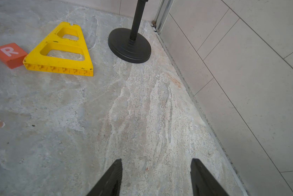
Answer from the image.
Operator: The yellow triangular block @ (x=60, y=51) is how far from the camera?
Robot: Roughly 24.6 cm.
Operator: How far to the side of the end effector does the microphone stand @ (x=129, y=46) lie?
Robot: 7.9 cm left.
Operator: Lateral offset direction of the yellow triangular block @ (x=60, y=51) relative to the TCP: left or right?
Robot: Left.
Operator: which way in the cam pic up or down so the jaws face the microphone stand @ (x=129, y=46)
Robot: Up.
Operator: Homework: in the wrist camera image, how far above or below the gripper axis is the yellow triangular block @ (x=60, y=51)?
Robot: 5.5 cm up.
